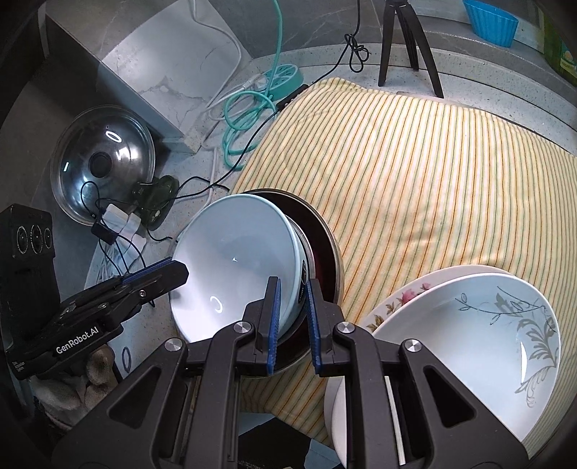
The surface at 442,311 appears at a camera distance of 120 mm.
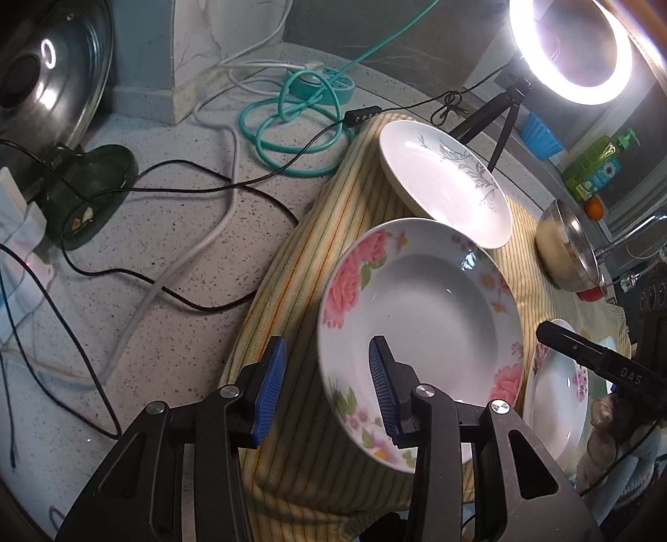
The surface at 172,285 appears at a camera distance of 174 mm.
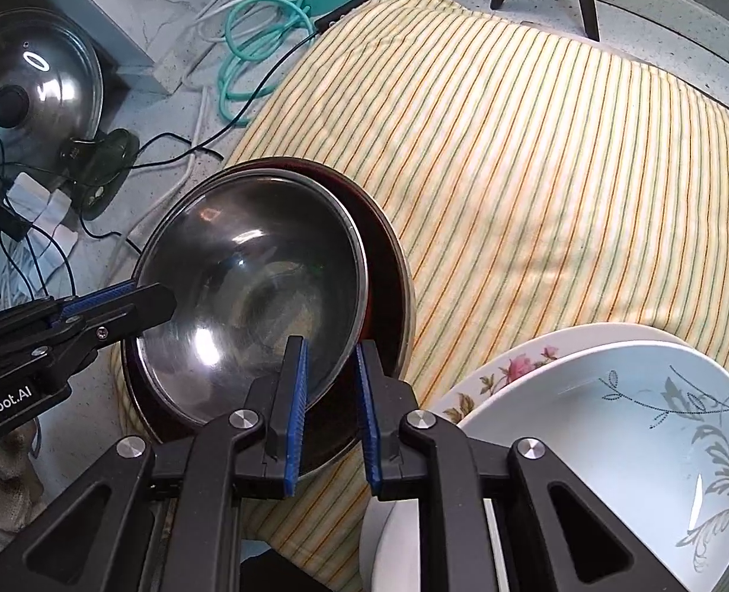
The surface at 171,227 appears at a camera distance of 156 mm.
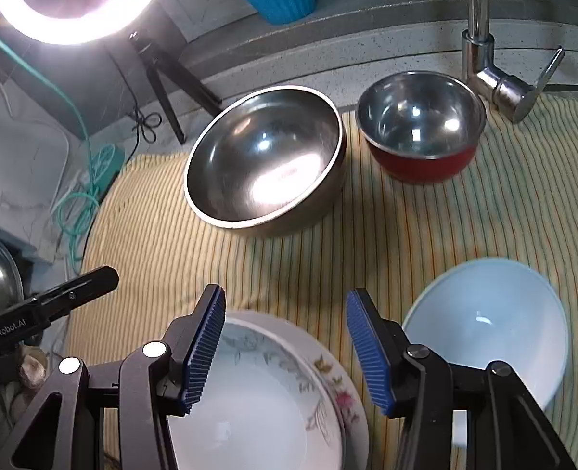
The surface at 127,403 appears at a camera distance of 53 mm.
